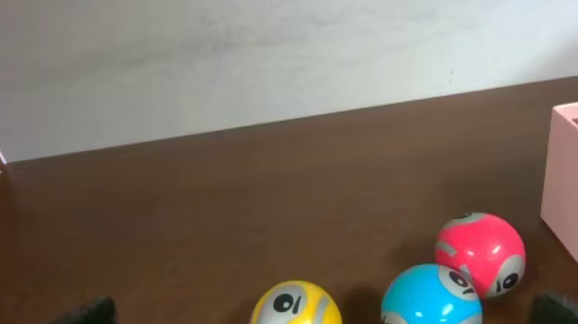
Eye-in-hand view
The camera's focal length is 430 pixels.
left or right the blue ball - Right
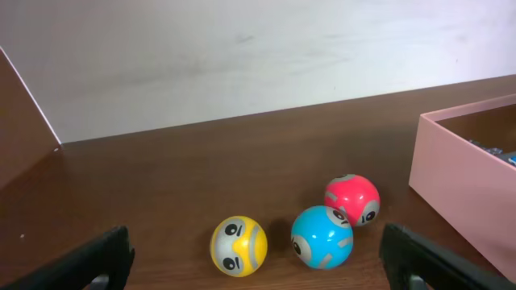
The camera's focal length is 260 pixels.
left or right the blue ball - Right
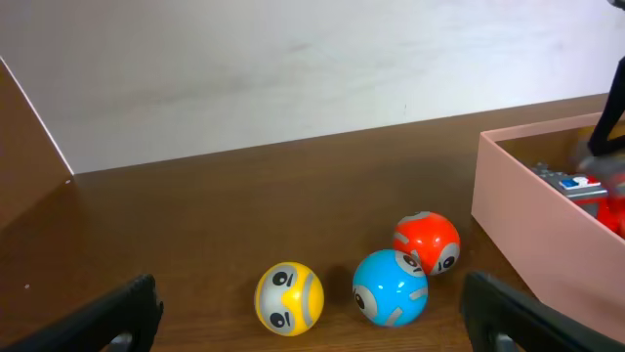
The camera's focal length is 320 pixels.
left or right the blue ball at (389, 287) - Right
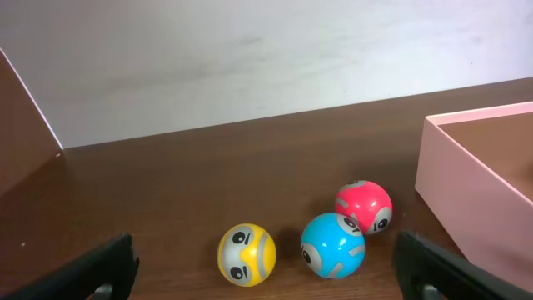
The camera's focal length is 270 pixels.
left or right the blue ball - Right
